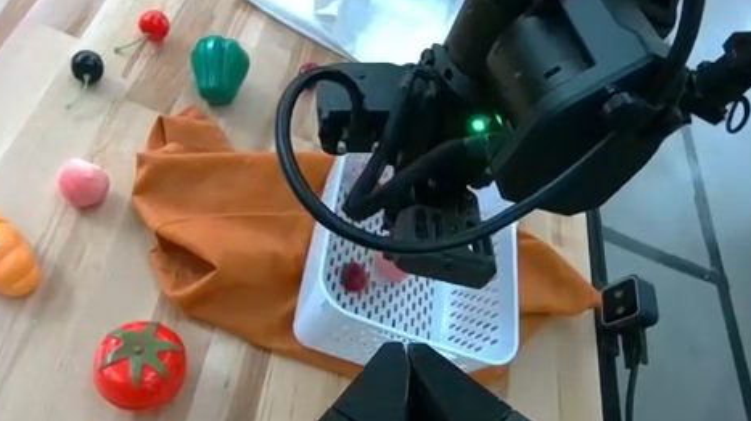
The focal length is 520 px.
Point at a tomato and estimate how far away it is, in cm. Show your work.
Pixel: (139, 363)
Edge pixels: (94, 366), (187, 366)
Apparent size = 187 - 94 = 93 px
True size ≈ 5.2 cm
Depth = focal length * true size / apparent size = 520 * 5.2 / 93 = 29.1 cm
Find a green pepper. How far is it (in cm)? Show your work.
Pixel: (219, 66)
Edge pixels: (219, 36), (219, 106)
Apparent size = 106 - 36 = 70 px
True size ≈ 5.7 cm
Depth = focal length * true size / apparent size = 520 * 5.7 / 70 = 42.3 cm
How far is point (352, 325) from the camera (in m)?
0.324
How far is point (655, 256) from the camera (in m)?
2.100
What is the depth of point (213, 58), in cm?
43.7
